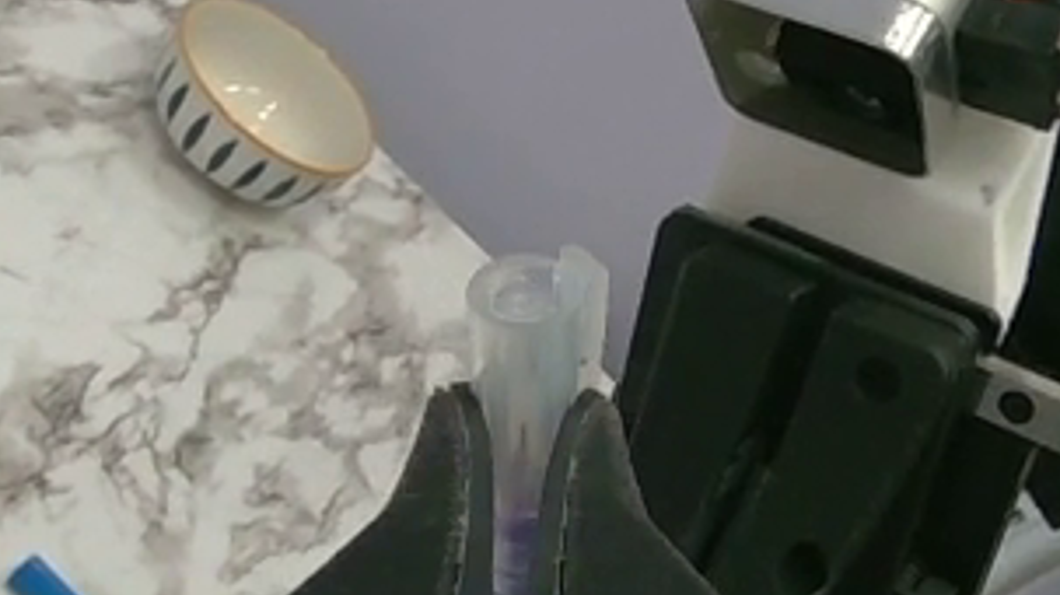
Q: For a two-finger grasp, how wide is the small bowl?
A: ~10.5 centimetres
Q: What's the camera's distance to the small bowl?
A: ~69.3 centimetres
